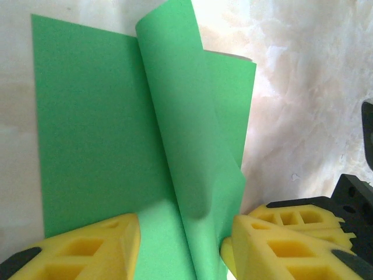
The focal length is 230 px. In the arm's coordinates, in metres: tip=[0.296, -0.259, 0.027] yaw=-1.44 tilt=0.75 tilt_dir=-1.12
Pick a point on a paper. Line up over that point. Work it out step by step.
Paper: at (192, 146)
Where the gripper would land: (165, 212)
Offset right in the image ≈ 0.012 m
Offset up in the image ≈ 0.030 m
Image right, in the arm's axes = (cos(yaw), sin(yaw)) = (cos(-1.44), sin(-1.44)) = (0.130, -0.991)
Image up, in the arm's axes = (-sin(yaw), cos(yaw)) = (0.991, 0.130)
Move = offset right × image right + offset up × image up = 0.012 × (0.130, -0.991) + 0.030 × (0.991, 0.130) = (0.031, -0.008) m
Target = tip + move = (0.296, -0.259) + (0.031, -0.008) = (0.327, -0.267) m
Distance to move = √(0.031² + (-0.008)²) = 0.032 m
Lined up before moving (within 0.02 m)? 0.032 ≥ 0.02, so no
